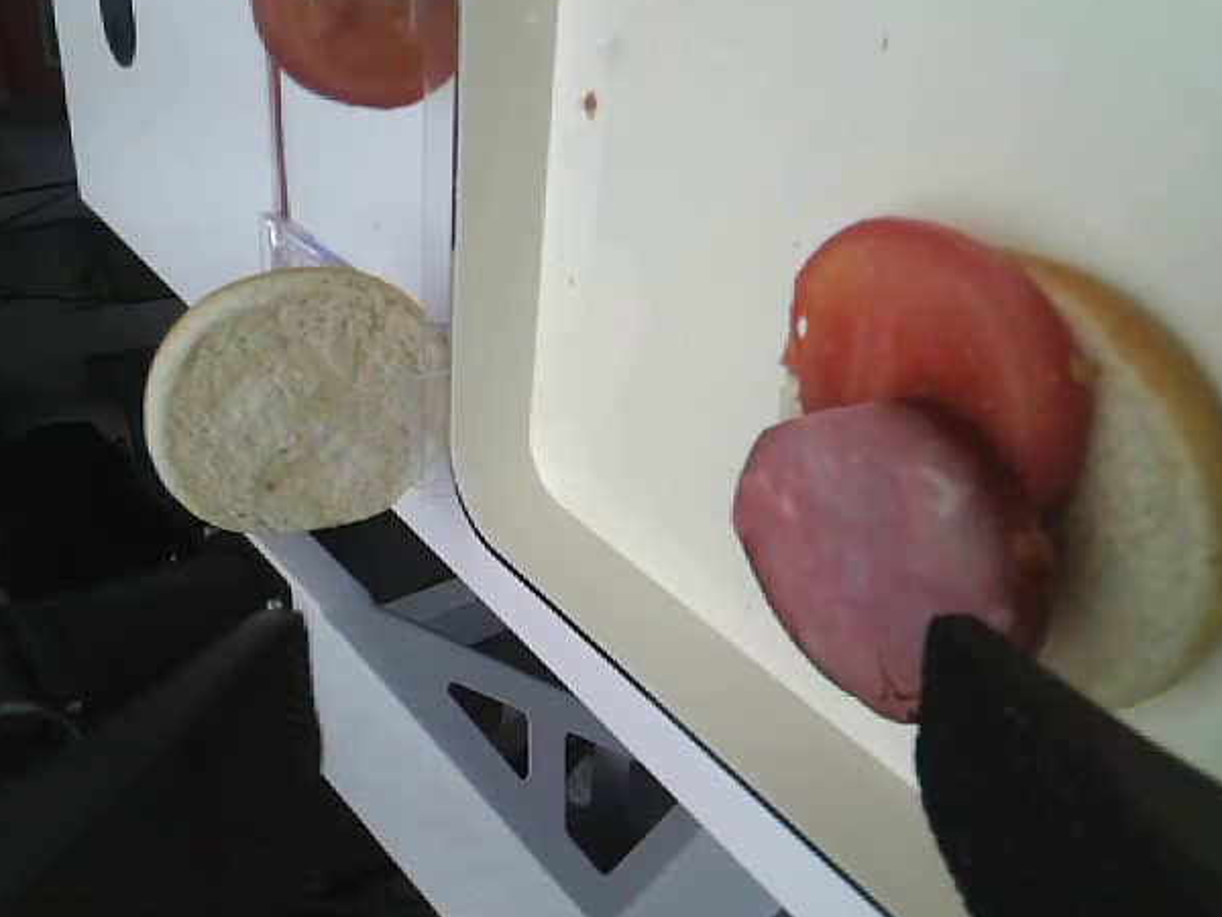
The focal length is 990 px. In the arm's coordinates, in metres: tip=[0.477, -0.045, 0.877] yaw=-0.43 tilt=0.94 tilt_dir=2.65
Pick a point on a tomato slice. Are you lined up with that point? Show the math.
Tomato slice: pixel (909, 312)
Going straight down, the gripper lands at: (943, 551)
Gap right in the image ≈ -0.019 m
Gap up in the image ≈ 0.033 m
Image right, in the arm's axes = (cos(yaw), sin(yaw)) = (cos(-0.43), sin(-0.43)) = (0.909, -0.417)
Image up, in the arm's axes = (-sin(yaw), cos(yaw)) = (0.417, 0.909)
Move = gap right × image right + gap up × image up = -0.019 × (0.909, -0.417) + 0.033 × (0.417, 0.909) = (-0.004, 0.038) m
Target = tip + move = (0.477, -0.045) + (-0.004, 0.038) = (0.473, -0.007) m
Distance to move = √((-0.004)² + 0.038²) = 0.038 m
Lined up (within 0.02 m)? 0.038 ≥ 0.02, so no
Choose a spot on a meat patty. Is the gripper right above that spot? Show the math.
Meat patty: pixel (882, 526)
Going straight down, the gripper lands at: (943, 551)
Gap right in the image ≈ -0.012 m
Gap up in the image ≈ -0.001 m
Image right, in the arm's axes = (cos(yaw), sin(yaw)) = (cos(-0.43), sin(-0.43)) = (0.909, -0.417)
Image up, in the arm's axes = (-sin(yaw), cos(yaw)) = (0.417, 0.909)
Move = gap right × image right + gap up × image up = -0.012 × (0.909, -0.417) + (-0.001) × (0.417, 0.909) = (-0.011, 0.004) m
Target = tip + move = (0.477, -0.045) + (-0.011, 0.004) = (0.466, -0.041) m
Distance to move = √((-0.011)² + 0.004²) = 0.012 m
Lined up (within 0.02 m)? 0.012 < 0.02, so yes
